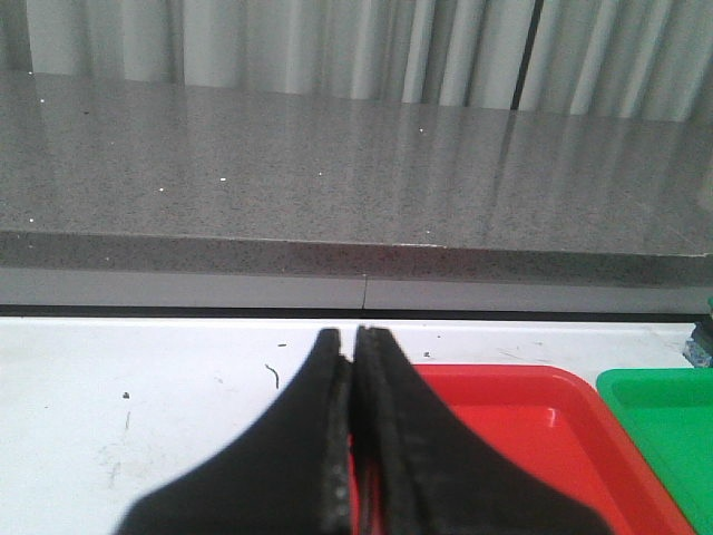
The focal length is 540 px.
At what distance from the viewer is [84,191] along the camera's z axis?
59.7 centimetres

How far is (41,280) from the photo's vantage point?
541mm

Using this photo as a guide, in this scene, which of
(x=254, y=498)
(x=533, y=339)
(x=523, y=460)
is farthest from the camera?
(x=533, y=339)

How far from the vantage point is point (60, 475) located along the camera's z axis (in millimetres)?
394

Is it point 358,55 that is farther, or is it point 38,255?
point 358,55

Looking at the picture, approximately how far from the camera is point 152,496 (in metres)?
0.062

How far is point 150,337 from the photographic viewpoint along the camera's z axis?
53.9cm

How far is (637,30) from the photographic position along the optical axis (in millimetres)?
1141

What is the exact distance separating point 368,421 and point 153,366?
460 millimetres

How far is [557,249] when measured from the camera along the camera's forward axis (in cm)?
58.3

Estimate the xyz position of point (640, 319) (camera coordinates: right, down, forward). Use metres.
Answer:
(0.334, 0.090, 0.650)

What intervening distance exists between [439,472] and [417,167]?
2.382 feet

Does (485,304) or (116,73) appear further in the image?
(116,73)

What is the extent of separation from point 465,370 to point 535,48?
0.868 meters

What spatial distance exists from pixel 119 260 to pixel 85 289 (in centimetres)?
5.4

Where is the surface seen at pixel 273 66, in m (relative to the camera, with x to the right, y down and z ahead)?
(-0.166, -0.349, 1.084)

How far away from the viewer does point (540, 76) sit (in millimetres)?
1162

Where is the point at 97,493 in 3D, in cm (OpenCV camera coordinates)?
(-18.1, 17.5, 38.4)

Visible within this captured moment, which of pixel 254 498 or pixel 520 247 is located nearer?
pixel 254 498

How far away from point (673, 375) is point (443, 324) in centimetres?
22.2

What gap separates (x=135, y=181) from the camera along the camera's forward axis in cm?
63.5

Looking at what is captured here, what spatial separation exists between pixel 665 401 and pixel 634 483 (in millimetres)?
144

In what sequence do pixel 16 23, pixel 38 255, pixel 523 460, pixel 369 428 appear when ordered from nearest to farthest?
pixel 369 428 < pixel 523 460 < pixel 38 255 < pixel 16 23
